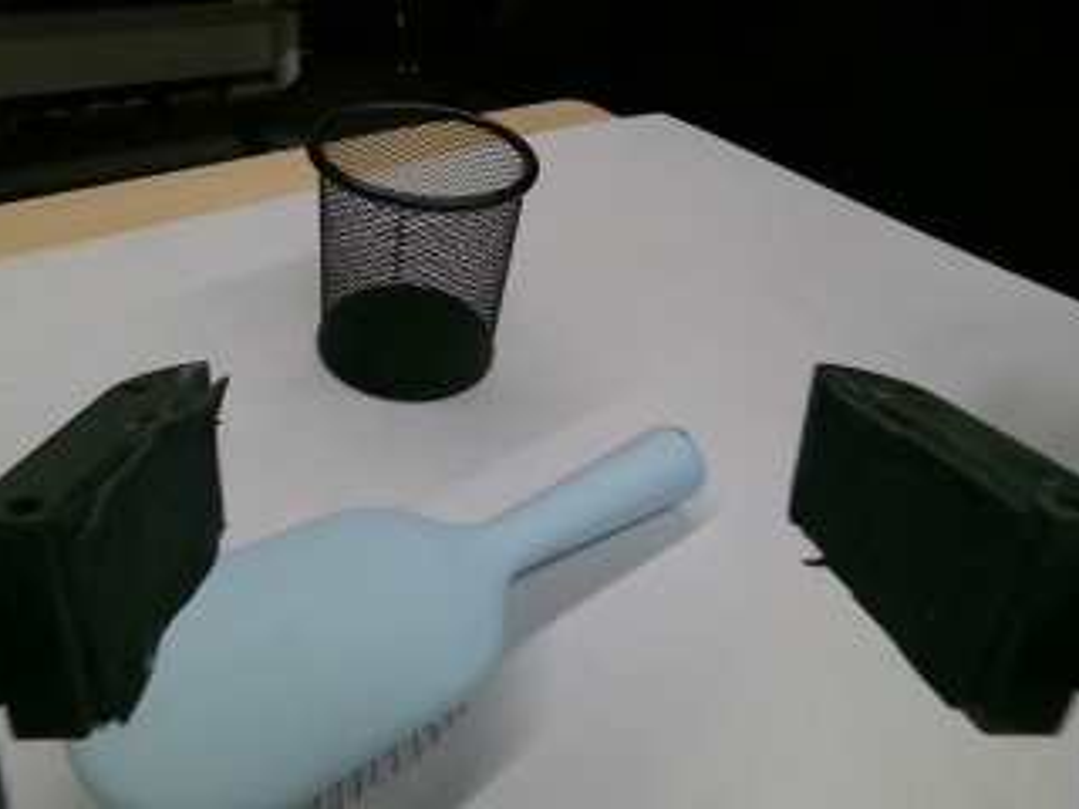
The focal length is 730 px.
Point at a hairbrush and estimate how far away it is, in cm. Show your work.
Pixel: (372, 621)
Edge pixels: (327, 517), (449, 710)
Span in the image = √((449 - 327)² + (710 - 517)²) = 228 px
True span ≈ 6.7 cm
Depth = focal length · true span / span in the image = 730 · 6.7 / 228 = 21.5 cm
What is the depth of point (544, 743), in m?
0.22
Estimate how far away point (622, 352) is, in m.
0.37
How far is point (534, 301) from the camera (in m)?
0.39
